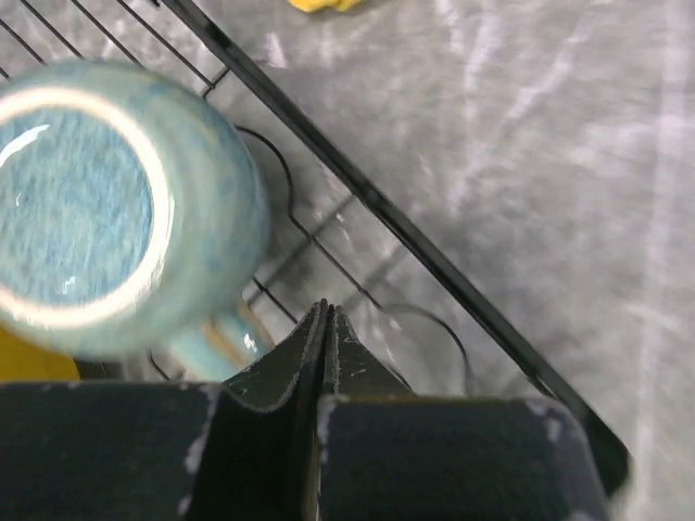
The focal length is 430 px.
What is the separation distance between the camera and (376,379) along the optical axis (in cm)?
8.3

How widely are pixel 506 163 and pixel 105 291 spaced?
20.1 centimetres

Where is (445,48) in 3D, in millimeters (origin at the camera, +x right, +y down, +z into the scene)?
(54, -117, 230)

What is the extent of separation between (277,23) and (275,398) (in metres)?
0.226

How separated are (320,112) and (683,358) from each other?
0.796 feet

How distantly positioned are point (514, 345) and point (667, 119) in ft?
0.481

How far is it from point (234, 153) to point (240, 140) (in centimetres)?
1.3

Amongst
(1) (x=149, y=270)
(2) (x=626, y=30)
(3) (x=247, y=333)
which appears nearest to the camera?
(1) (x=149, y=270)

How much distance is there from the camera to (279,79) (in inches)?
9.25

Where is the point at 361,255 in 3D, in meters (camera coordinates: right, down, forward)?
(0.008, -0.004, 0.237)

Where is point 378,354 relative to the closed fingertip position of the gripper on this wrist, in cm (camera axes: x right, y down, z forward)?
(2.4, 3.4, 9.0)

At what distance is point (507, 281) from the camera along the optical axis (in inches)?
9.24

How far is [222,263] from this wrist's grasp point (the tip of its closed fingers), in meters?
0.040

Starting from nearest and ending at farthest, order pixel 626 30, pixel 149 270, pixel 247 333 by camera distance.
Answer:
1. pixel 149 270
2. pixel 247 333
3. pixel 626 30

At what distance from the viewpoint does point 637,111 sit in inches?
8.92

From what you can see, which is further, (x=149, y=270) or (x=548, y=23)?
(x=548, y=23)

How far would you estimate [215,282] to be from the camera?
14.2 cm

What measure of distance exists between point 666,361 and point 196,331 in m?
0.247

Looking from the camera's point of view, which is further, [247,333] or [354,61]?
[354,61]

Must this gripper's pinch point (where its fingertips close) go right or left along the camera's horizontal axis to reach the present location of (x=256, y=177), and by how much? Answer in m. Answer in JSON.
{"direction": "left", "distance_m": 0.027}

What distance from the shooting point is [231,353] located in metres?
0.153

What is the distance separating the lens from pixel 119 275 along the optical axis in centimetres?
12.9

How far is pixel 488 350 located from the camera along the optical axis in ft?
0.778

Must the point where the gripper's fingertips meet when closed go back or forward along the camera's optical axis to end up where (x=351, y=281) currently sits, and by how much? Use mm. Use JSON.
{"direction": "forward", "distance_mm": 88}

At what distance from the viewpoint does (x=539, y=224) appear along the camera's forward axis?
9.14 inches

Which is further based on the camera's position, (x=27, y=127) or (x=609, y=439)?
(x=609, y=439)

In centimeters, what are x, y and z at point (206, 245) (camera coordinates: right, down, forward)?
(-4.4, -0.6, 13.5)
